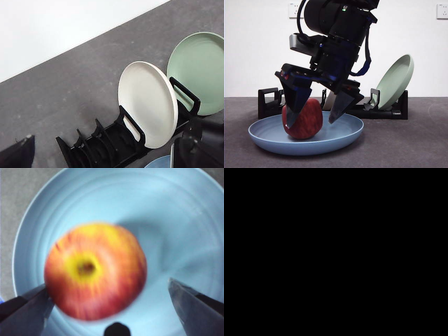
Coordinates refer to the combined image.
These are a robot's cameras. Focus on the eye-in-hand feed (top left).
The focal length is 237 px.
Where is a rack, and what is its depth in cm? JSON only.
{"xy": [94, 161], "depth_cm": 54.9}
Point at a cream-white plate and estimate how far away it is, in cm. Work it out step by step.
Location: (146, 103)
Edges: (127, 65), (172, 136)
Apparent size = sqrt((172 - 127)**2 + (136 - 65)**2) = 84 px
Actual size ~ 19.3 cm
Distance = focal length * actual size / apparent size = 237 * 19.3 / 84 = 54.5 cm
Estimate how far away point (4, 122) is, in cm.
71.3
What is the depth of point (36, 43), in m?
0.821
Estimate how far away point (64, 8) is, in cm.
79.2
